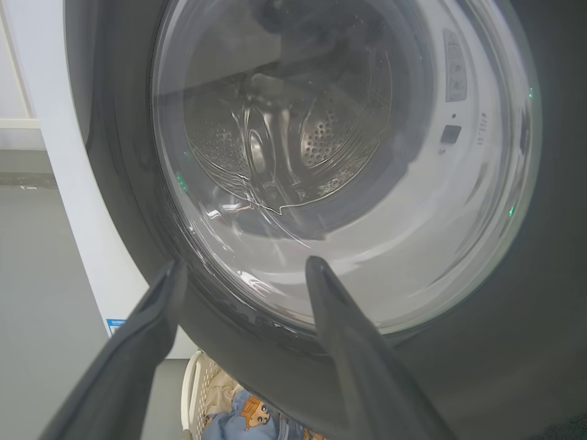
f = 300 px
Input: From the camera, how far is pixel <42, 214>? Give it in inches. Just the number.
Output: 34.5
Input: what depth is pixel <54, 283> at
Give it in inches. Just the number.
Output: 26.0
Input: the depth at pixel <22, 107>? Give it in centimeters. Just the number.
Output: 91.5
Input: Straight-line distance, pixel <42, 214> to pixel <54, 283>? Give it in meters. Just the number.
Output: 0.358
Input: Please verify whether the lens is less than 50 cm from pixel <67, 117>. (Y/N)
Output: Y.
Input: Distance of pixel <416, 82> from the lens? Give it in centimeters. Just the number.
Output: 36.6
